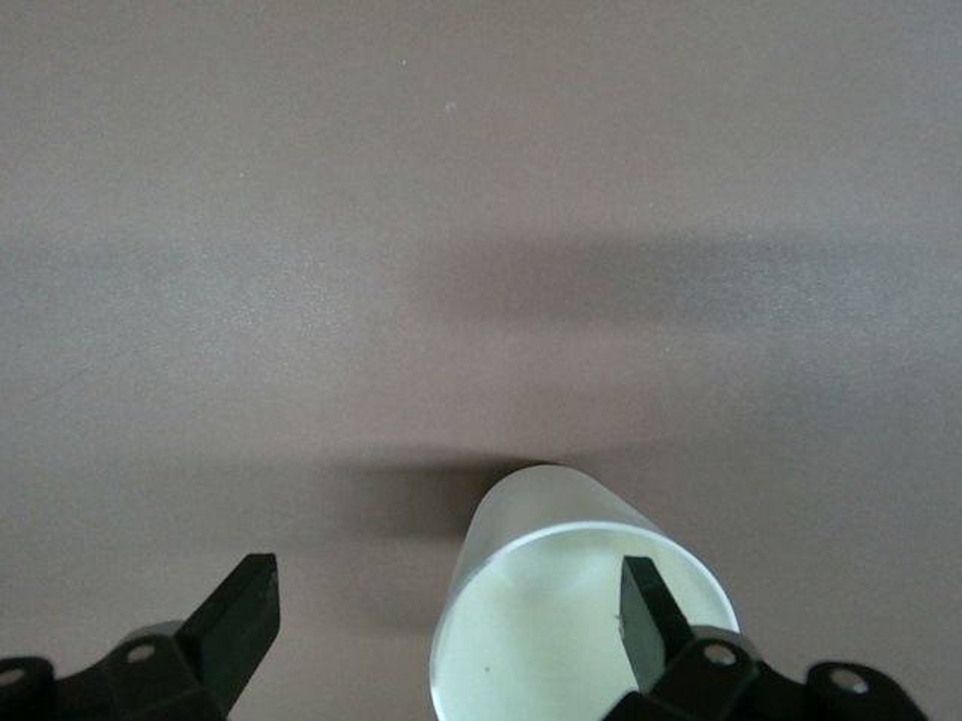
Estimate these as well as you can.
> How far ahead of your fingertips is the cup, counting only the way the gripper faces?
Approximately 2.8 centimetres
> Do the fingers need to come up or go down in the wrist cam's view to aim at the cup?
Down
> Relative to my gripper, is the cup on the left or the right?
Right
